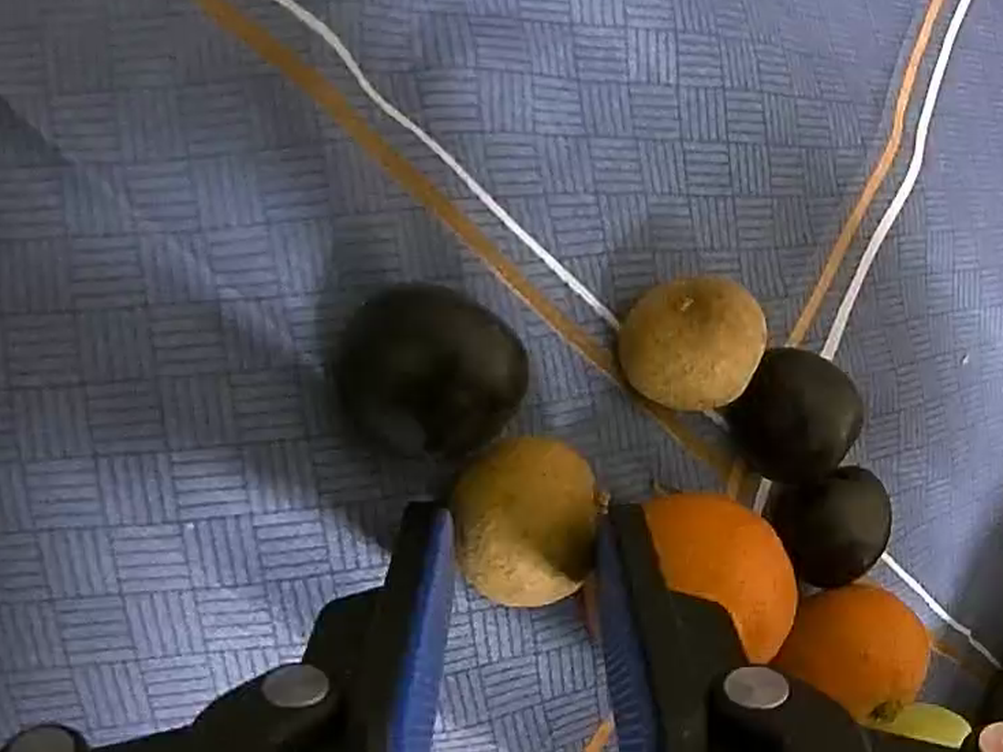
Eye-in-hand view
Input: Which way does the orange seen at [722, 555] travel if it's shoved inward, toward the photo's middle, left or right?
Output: left
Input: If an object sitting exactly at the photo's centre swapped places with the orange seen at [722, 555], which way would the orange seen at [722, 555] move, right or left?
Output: left
